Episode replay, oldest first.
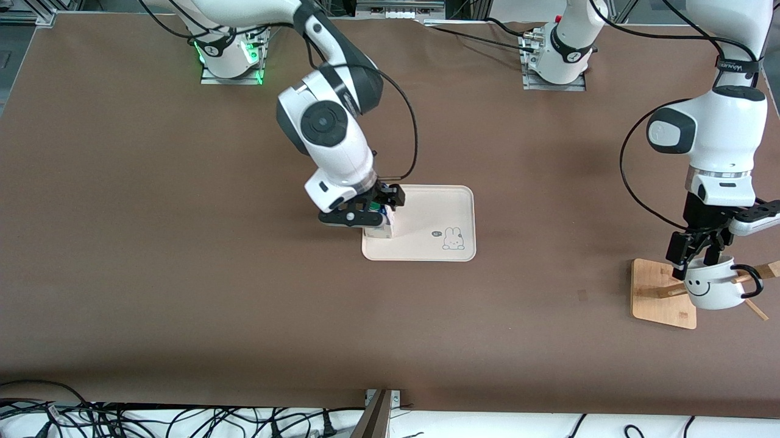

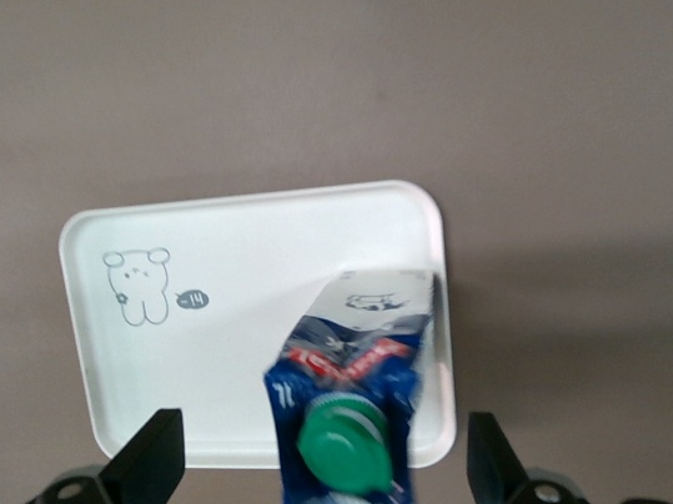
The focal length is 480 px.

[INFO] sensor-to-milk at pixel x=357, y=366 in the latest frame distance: 0.188 meters
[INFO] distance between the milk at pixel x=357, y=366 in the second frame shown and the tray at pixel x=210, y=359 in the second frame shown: 0.238 meters
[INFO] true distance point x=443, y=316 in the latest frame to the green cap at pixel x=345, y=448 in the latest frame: 0.199 meters
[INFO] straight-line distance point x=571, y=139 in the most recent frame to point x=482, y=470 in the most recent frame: 0.265 meters
